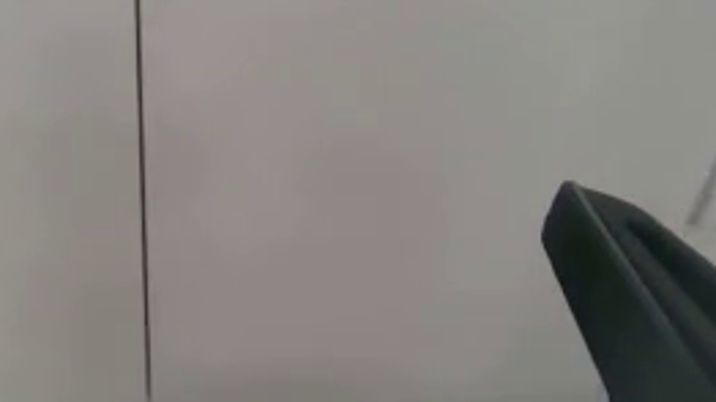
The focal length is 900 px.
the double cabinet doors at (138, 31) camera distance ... 525 mm
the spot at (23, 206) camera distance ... 584 mm
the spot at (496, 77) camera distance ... 601 mm
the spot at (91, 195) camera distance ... 589 mm
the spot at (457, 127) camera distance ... 619 mm
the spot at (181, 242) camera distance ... 630 mm
